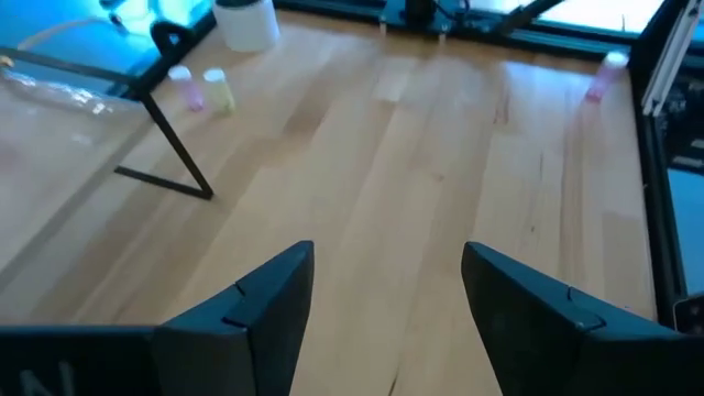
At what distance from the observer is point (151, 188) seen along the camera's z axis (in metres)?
0.46

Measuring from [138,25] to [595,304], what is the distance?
842 millimetres

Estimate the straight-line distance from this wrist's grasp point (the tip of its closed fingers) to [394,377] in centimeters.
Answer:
26.5

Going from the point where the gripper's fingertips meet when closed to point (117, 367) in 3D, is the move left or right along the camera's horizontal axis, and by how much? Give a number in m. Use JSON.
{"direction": "left", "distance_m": 0.035}

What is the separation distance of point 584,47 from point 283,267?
67.9cm

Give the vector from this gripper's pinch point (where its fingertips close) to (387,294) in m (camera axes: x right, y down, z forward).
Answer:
(0.024, 0.078, 0.264)

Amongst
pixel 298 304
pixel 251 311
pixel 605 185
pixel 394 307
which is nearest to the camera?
pixel 251 311

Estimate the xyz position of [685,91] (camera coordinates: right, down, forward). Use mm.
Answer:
(519, -172, 553)

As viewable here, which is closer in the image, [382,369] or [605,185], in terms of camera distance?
[382,369]

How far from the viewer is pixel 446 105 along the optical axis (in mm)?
531

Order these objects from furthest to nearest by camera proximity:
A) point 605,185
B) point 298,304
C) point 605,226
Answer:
point 605,185 > point 605,226 > point 298,304

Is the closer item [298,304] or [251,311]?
[251,311]

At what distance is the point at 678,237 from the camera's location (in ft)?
1.30

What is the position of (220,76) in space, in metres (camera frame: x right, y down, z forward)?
(-0.185, -0.172, 0.487)

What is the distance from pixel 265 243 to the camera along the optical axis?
0.41 m

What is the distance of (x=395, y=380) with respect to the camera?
32.8cm

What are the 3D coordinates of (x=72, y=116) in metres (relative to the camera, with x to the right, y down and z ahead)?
(-0.262, -0.079, 0.326)

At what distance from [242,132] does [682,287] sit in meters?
0.55

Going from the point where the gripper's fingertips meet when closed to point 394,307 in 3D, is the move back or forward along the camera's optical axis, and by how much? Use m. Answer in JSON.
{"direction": "forward", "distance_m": 0.256}

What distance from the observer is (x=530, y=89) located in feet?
1.79

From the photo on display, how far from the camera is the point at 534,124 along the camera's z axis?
19.85 inches

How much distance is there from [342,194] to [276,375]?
0.37m

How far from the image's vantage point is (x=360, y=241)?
40.9cm

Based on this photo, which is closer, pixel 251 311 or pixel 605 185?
pixel 251 311

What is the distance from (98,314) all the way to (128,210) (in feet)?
0.42

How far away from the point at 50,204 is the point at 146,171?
21.6cm

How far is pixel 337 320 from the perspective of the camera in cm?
36.0
